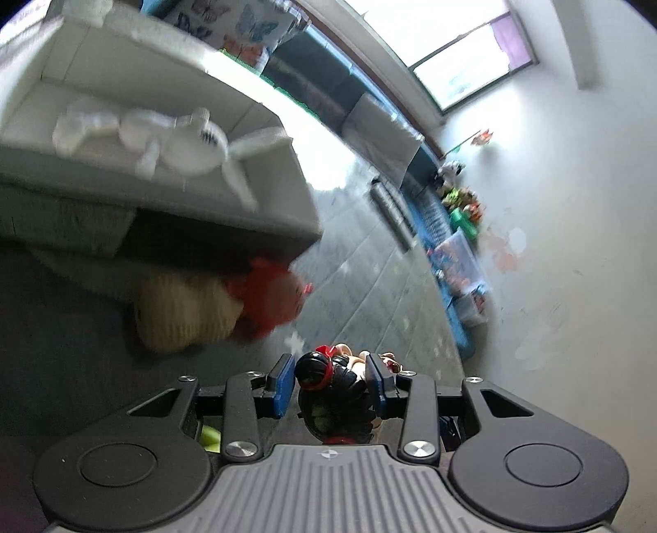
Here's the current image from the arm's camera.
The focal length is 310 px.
Between point (479,60) and point (518,388), which is at greater depth?
=> point (479,60)
distance from camera to point (459,75), in metres? Leave out the unit.
=> 2.29
Of the two, point (368,261) and point (531,89), which one is farther back?
=> point (531,89)
nearer the camera? point (403,92) or point (513,344)
=> point (513,344)
For the log: distance between point (368,261) and point (479,60), in metres? Leave out the unit.
=> 3.10
